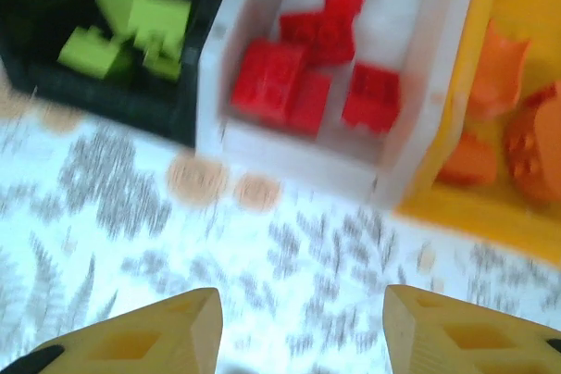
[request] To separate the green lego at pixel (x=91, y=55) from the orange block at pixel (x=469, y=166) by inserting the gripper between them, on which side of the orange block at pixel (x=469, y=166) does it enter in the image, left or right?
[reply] left
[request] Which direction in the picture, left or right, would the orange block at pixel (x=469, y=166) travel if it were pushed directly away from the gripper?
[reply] right
